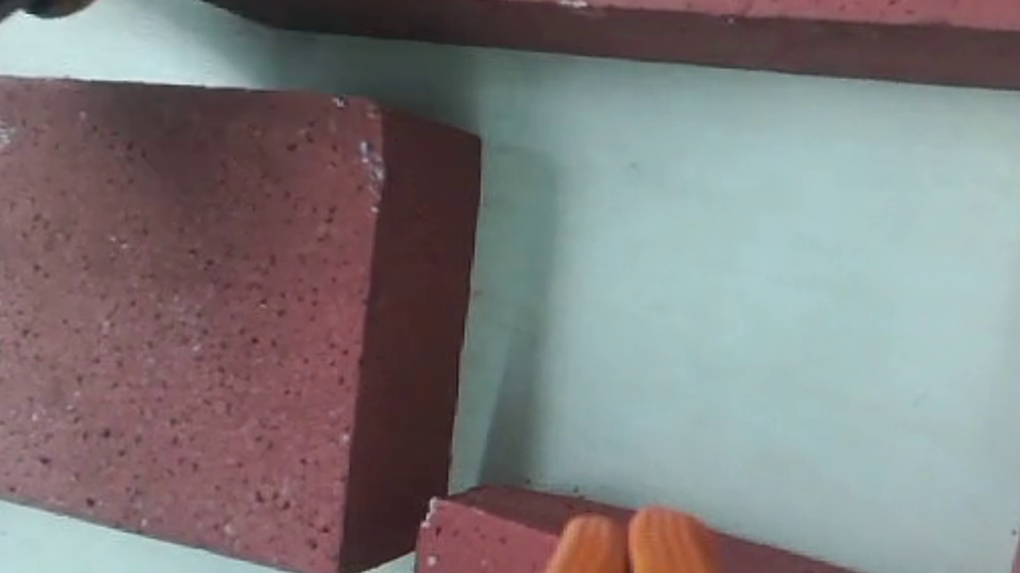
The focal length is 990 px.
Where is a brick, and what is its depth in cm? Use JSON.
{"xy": [233, 267], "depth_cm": 25.3}
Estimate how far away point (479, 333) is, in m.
0.28
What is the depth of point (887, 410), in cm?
24.3
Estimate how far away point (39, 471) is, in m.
0.28
